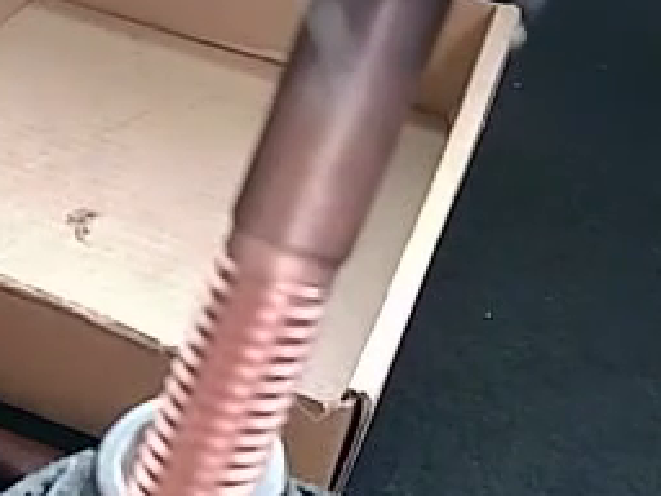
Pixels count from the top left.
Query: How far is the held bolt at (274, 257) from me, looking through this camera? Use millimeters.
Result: 95 mm
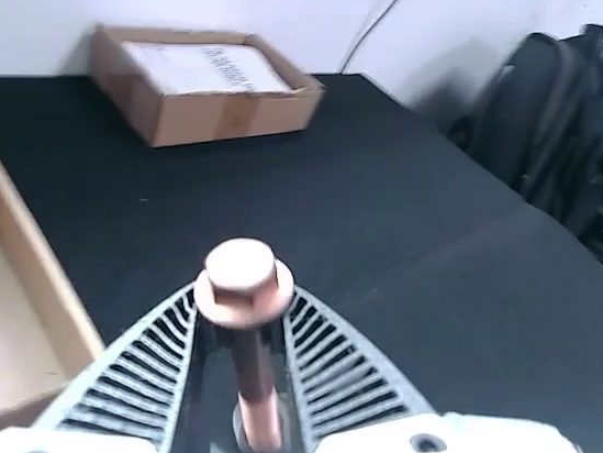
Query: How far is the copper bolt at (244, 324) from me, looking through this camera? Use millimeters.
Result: 110 mm
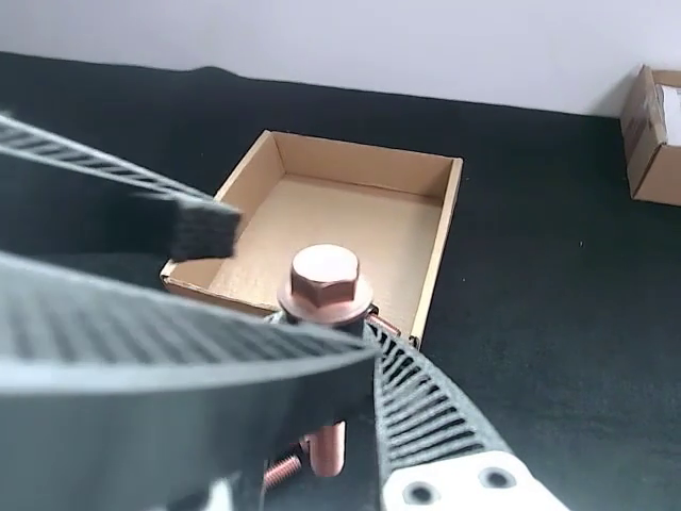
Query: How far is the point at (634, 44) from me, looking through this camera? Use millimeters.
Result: 395 mm
